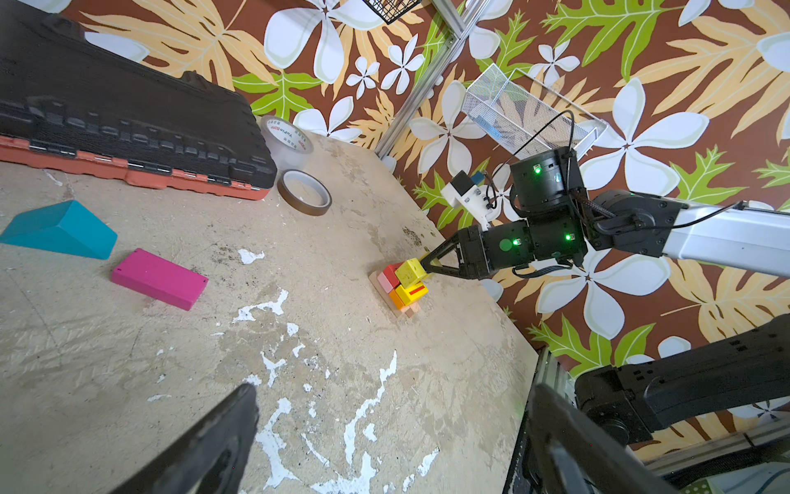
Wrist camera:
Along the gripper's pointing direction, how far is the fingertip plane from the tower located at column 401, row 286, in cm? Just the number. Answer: 27.7
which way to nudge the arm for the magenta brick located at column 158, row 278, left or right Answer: left
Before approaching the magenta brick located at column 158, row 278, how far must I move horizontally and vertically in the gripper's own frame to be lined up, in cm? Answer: 19.9 left and 4.4 down
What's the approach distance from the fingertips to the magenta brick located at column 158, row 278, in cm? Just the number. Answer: 14.2
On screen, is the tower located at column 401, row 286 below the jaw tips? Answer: no
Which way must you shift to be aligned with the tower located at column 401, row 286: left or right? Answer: right
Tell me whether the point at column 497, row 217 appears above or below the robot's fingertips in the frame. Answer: above
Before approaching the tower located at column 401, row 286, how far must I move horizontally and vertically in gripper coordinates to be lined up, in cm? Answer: 1.6 right and 14.7 down
